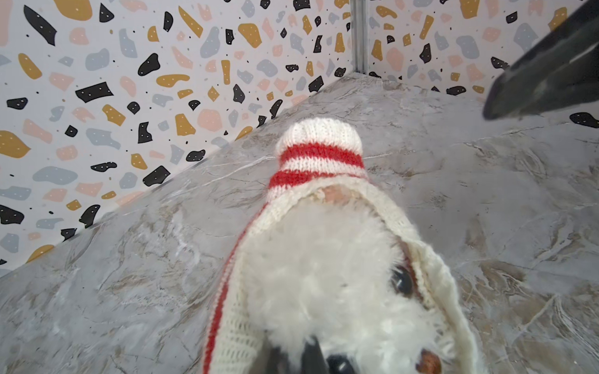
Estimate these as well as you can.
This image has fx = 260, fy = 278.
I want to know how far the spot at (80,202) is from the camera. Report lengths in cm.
around 52.8 centimeters
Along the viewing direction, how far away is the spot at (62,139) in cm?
around 47.5 centimeters
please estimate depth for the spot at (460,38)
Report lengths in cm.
around 62.4 centimeters
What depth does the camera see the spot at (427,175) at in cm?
around 45.4 centimeters
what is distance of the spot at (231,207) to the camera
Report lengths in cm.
around 48.7 centimeters
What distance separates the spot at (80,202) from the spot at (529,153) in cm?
around 84.1 centimeters
